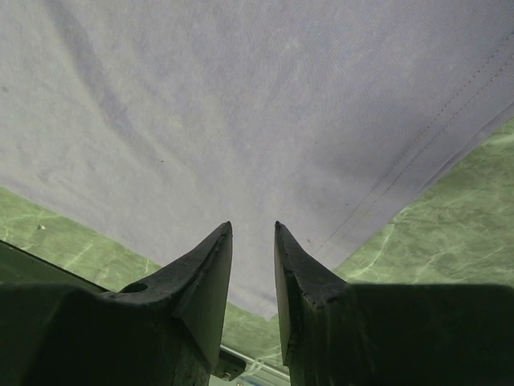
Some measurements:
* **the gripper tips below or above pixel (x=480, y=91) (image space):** Below.
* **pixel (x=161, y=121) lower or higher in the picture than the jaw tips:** Higher.
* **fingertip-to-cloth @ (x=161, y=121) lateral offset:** Left by 6 centimeters.
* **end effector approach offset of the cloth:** 7 centimeters.
